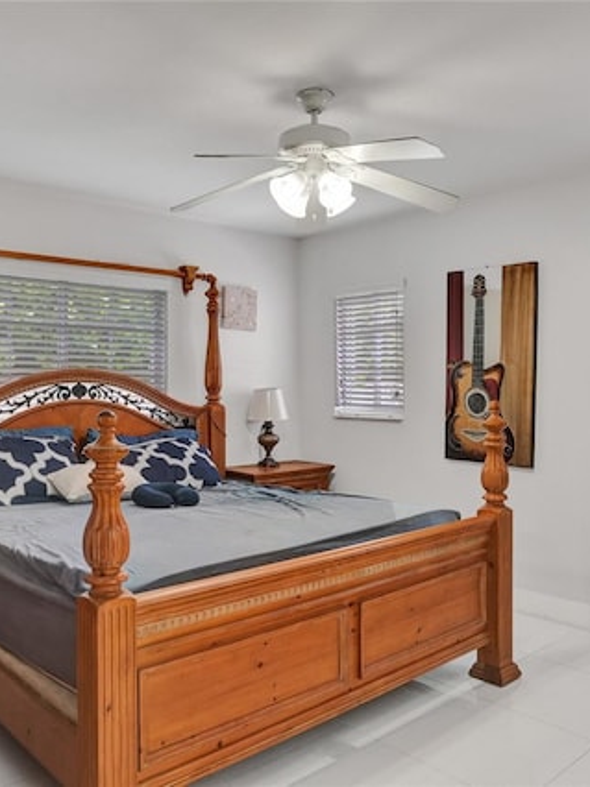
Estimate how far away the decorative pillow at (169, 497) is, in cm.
350.4
